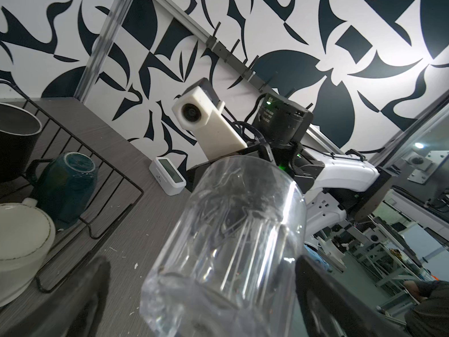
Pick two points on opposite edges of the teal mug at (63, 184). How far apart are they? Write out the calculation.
True size ~ 11.6 cm
Endpoints: (57, 157), (73, 224)
Apparent size = sqrt((73 - 57)**2 + (224 - 157)**2) = 69 px
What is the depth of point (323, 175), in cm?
32.1
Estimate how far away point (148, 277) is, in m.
0.09
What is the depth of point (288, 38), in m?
0.63
